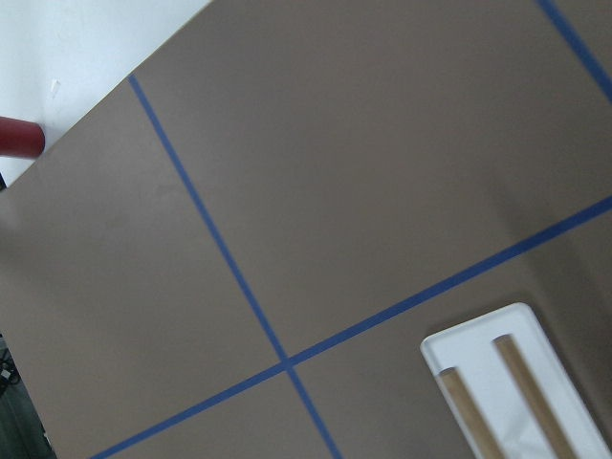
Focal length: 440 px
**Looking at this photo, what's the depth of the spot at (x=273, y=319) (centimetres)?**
49.4 centimetres.

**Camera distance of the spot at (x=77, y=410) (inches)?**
23.7 inches.

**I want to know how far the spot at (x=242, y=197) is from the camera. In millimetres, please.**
496 millimetres.

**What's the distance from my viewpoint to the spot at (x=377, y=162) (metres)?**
0.443 metres.

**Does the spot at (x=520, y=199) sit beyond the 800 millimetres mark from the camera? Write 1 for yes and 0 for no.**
0

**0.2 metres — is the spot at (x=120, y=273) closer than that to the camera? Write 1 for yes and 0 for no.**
0

